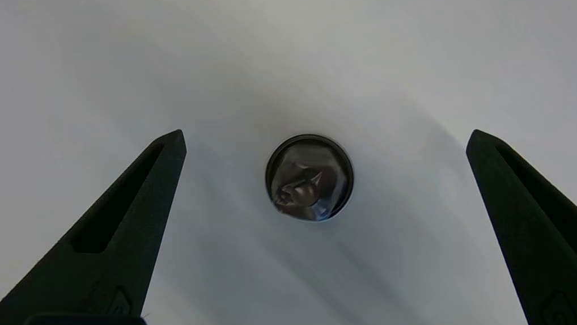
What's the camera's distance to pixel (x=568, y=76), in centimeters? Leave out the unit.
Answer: 14.8
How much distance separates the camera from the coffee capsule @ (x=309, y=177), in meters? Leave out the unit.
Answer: 0.128
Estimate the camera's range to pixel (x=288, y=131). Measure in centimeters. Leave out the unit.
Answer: 15.6
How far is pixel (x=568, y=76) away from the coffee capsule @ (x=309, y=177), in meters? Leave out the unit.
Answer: 0.117
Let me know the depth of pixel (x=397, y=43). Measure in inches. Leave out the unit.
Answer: 6.0
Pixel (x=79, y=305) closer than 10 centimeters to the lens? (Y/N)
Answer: Y
